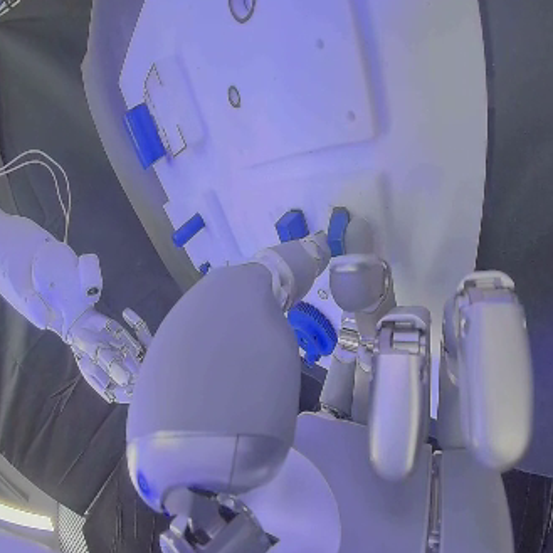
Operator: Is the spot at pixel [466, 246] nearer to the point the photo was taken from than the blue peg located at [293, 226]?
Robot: Yep.
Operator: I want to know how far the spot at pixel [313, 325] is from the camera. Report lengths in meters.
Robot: 0.217
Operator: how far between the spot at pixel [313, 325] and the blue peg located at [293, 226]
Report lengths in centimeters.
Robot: 9.6
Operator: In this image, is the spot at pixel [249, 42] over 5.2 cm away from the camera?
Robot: Yep.
